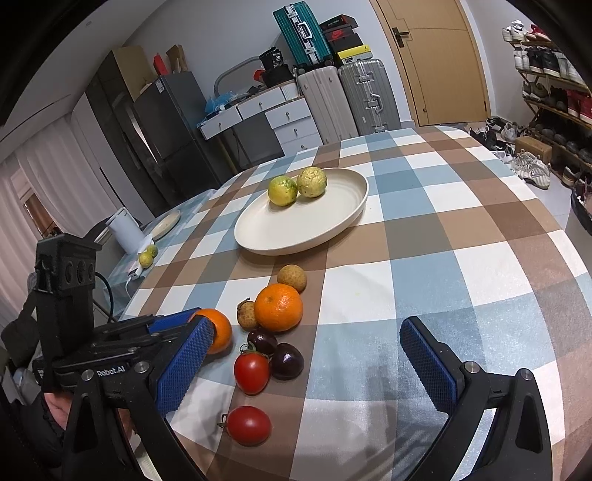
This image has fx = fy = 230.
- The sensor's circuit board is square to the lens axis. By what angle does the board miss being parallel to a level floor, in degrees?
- approximately 56 deg
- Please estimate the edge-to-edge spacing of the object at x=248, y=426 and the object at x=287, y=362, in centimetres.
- approximately 3.1 cm
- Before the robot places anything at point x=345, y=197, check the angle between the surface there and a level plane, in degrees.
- approximately 4 deg
